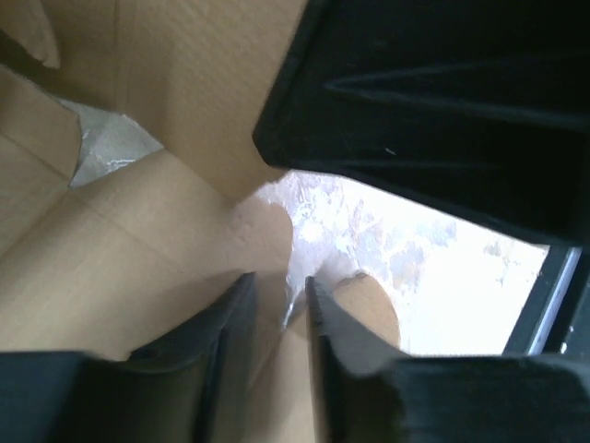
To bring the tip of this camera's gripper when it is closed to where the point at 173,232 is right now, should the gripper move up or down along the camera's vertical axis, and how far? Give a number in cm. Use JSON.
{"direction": "up", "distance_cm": 2.1}

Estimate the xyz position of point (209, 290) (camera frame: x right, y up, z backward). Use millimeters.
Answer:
(-37, -27, -147)

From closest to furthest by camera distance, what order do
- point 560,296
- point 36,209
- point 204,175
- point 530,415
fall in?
point 530,415
point 36,209
point 204,175
point 560,296

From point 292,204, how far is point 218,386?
0.338ft

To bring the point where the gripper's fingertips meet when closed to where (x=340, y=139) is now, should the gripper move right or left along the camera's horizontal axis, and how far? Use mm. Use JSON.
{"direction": "right", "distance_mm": 18}

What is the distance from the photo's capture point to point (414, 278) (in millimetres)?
195

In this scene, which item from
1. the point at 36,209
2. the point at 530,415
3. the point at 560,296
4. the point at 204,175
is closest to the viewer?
the point at 530,415

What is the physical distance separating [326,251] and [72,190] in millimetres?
109

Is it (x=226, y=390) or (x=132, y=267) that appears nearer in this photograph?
(x=226, y=390)

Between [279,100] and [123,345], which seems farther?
[123,345]

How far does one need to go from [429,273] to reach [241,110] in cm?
14.5

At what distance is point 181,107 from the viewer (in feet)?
0.379

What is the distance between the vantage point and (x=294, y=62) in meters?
0.073

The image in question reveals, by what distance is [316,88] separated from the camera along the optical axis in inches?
3.01

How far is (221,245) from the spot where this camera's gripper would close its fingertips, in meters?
0.030

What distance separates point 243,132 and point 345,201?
0.279 feet

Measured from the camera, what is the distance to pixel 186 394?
0.056 m

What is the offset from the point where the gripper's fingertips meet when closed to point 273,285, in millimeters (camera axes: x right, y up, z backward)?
(-4, -3, -12)

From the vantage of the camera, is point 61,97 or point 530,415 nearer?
point 530,415

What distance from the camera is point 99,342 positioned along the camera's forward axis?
0.127m

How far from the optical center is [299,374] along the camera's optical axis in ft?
0.520

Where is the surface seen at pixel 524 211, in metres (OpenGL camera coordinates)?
(0.039, 0.002, -0.063)

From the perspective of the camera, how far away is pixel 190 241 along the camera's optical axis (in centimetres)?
14.7

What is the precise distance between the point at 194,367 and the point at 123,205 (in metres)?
0.096

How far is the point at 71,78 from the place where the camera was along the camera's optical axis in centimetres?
12.8

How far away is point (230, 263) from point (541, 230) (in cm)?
11.7

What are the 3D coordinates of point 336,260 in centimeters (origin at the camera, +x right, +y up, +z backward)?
(1.8, -1.8, -17.6)
